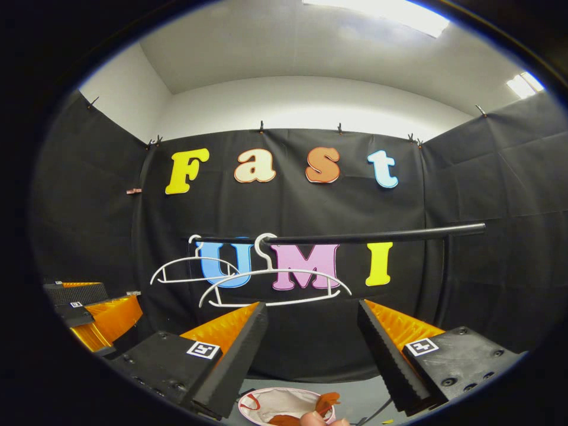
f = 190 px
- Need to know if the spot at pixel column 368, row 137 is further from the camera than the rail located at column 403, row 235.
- Yes
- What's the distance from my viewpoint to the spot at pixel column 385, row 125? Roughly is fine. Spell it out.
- One thousand two hundred eight millimetres
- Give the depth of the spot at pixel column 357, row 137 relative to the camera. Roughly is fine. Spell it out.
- One thousand one hundred millimetres
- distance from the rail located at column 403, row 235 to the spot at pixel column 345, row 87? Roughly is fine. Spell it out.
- Two thousand eighty-nine millimetres
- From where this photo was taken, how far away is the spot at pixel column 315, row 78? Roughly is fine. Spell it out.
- One thousand five hundred eighty-three millimetres
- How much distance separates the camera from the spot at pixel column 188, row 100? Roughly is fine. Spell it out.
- One thousand four hundred sixty-seven millimetres
